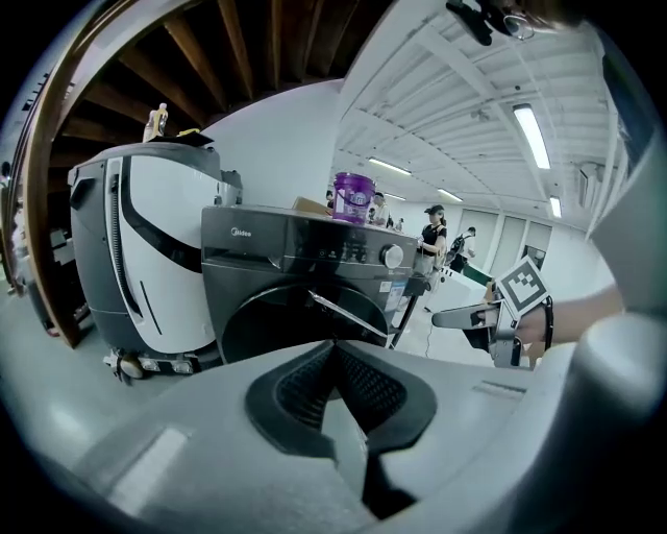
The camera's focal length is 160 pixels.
Please tell me the depth of the spot at <203, 304> as seen from the camera.
=> around 53 cm
distance from camera to the spot at <312, 202>?
=> around 127 cm
Give me the depth of the spot at <343, 138>.
=> around 285 cm
When you look at this photo, can you tell me which of the two, the spot at <455, 162> or the spot at <351, 345>, is positioned farther away from the camera that took it?
=> the spot at <455, 162>
